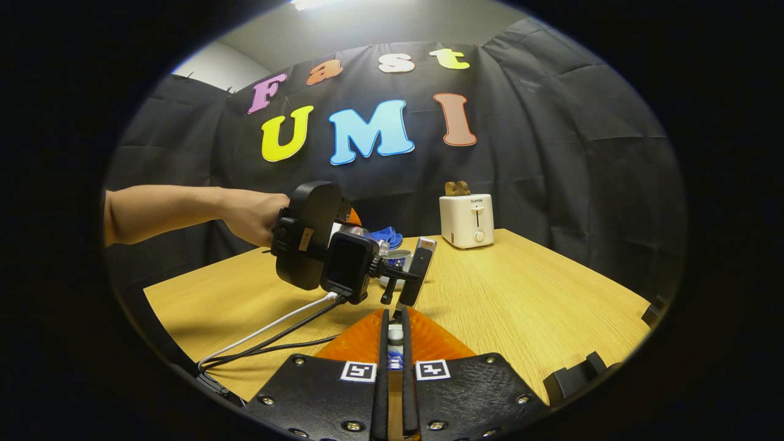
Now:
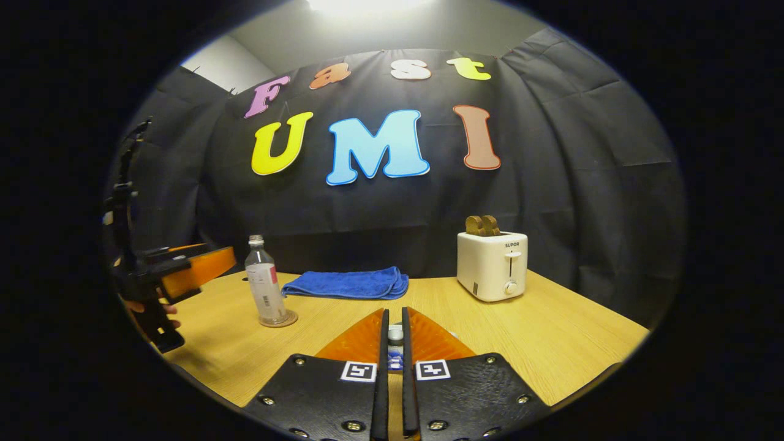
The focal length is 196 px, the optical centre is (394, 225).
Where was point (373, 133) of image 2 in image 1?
[367, 121]
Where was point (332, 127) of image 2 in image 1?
[331, 118]
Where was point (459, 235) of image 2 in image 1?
[440, 198]
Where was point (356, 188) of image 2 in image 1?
[356, 166]
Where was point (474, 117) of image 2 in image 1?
[453, 102]
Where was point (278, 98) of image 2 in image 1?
[278, 94]
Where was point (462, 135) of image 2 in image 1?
[442, 118]
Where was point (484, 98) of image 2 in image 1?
[463, 85]
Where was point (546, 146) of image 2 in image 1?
[518, 124]
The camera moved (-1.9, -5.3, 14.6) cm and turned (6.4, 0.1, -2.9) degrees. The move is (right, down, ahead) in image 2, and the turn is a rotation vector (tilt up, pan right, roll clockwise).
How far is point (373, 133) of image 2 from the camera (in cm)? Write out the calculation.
Same point in image 1: (367, 121)
Lens distortion: too large to triangulate
Depth ~ 62.6 cm
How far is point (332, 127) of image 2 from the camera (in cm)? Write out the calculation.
Same point in image 1: (331, 118)
Lens distortion: too large to triangulate
Depth ~ 63.9 cm
